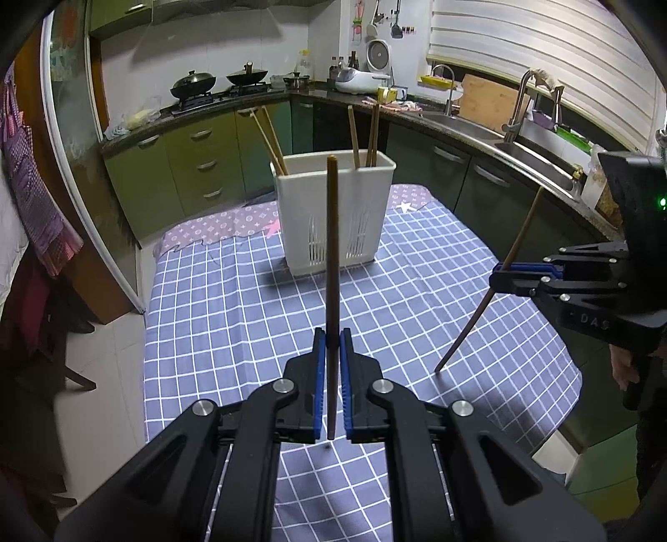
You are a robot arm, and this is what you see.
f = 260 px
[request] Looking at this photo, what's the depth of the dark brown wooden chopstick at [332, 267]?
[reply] 0.119 m.
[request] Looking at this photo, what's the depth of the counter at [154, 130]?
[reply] 1.044 m.
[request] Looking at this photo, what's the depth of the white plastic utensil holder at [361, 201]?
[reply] 0.304 m.
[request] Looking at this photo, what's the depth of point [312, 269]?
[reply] 0.369 m.
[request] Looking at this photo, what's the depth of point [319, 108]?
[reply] 1.253 m.
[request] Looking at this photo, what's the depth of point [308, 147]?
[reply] 1.542 m.
